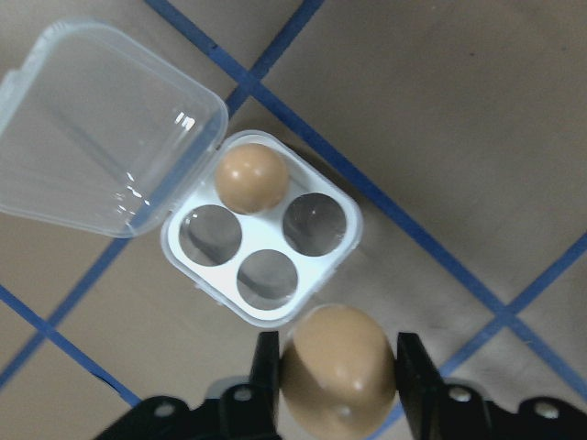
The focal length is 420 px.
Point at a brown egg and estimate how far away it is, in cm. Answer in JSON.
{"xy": [251, 171], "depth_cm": 22.9}
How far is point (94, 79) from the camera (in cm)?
27.9
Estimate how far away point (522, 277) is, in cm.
28.8
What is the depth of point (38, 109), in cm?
28.6
